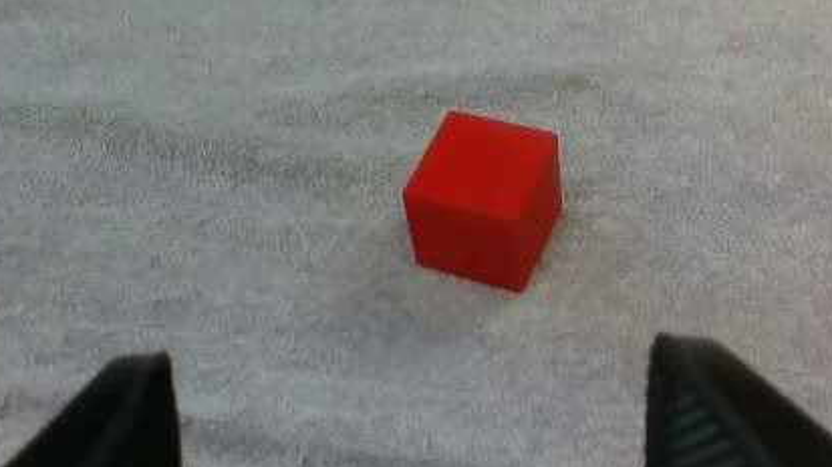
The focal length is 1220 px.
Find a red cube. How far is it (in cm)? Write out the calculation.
Pixel: (484, 200)
Edges: (461, 276), (504, 121)
Size in pixels = √((504 - 461)² + (276 - 121)²) = 161 px
Actual size ≈ 5.4 cm
Distance from the camera = focal length × actual size / size in pixels = 1220 × 5.4 / 161 = 40.9 cm
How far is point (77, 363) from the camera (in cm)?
41.6
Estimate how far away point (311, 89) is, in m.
0.50
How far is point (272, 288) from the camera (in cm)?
42.6
